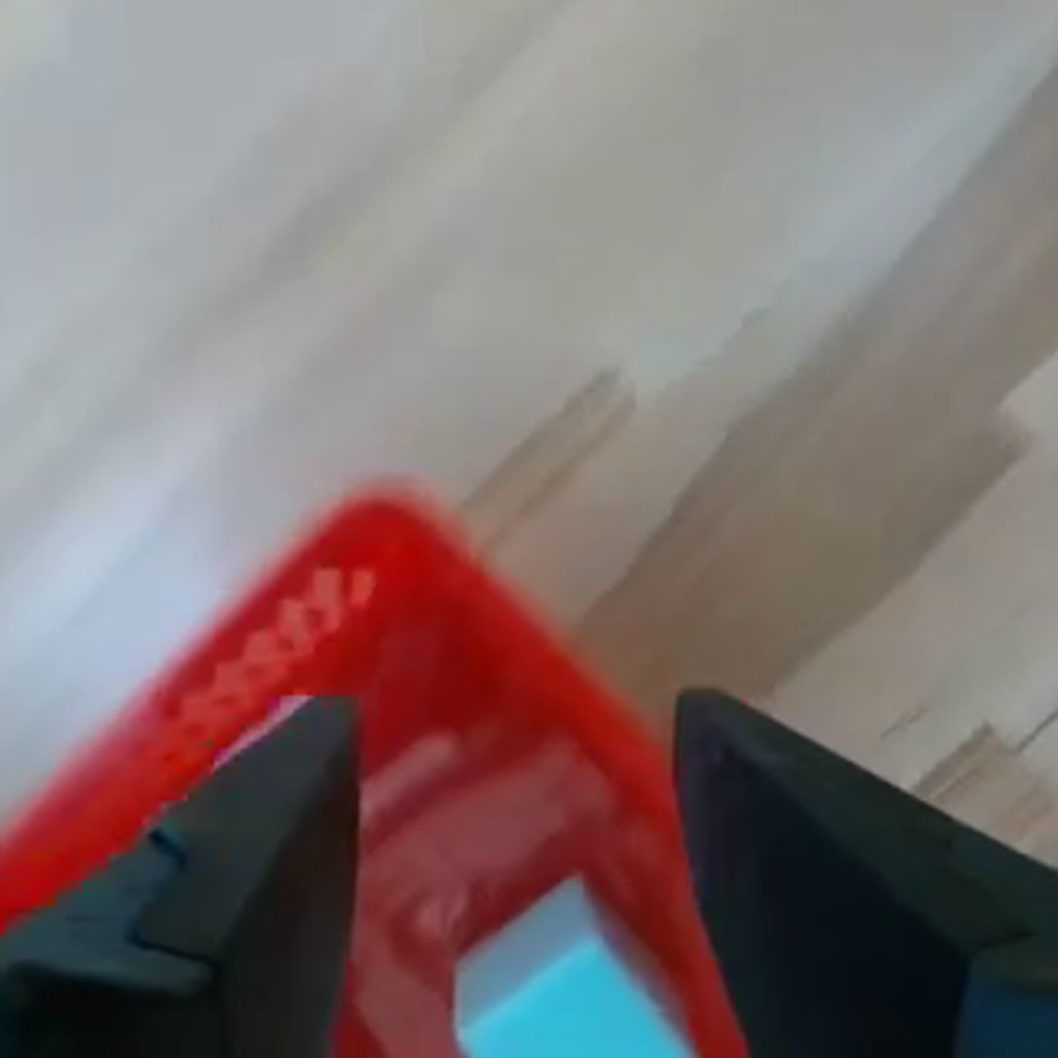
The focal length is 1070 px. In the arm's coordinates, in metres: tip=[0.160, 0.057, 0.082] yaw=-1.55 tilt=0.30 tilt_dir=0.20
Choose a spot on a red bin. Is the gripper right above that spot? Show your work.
Red bin: pixel (515, 786)
Going straight down, the gripper lands at: (516, 639)
Offset right in the picture ≈ 0.000 m
Offset up in the picture ≈ -0.029 m
Picture right, in the arm's axes = (cos(yaw), sin(yaw)) = (cos(-1.55), sin(-1.55)) = (0.021, -1.000)
Picture up, in the arm's axes = (-sin(yaw), cos(yaw)) = (1.000, 0.021)
Move = offset right × picture right + offset up × picture up = 0.000 × (0.021, -1.000) + (-0.029) × (1.000, 0.021) = (-0.029, -0.001) m
Goal = tip + move = (0.160, 0.057) + (-0.029, -0.001) = (0.131, 0.056) m
Distance to move = √((-0.029)² + (-0.001)²) = 0.029 m
Lined up (within 0.02 m)? 0.029 ≥ 0.02, so no
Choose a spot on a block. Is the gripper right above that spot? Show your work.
Block: pixel (575, 1043)
Going straight down, the gripper lands at: (516, 639)
Offset right in the picture ≈ 0.010 m
Offset up in the picture ≈ -0.066 m
Picture right, in the arm's axes = (cos(yaw), sin(yaw)) = (cos(-1.55), sin(-1.55)) = (0.021, -1.000)
Picture up, in the arm's axes = (-sin(yaw), cos(yaw)) = (1.000, 0.021)
Move = offset right × picture right + offset up × picture up = 0.010 × (0.021, -1.000) + (-0.066) × (1.000, 0.021) = (-0.066, -0.011) m
Goal = tip + move = (0.160, 0.057) + (-0.066, -0.011) = (0.094, 0.046) m
Distance to move = √((-0.066)² + (-0.011)²) = 0.067 m
Lined up (within 0.02 m)? 0.067 ≥ 0.02, so no
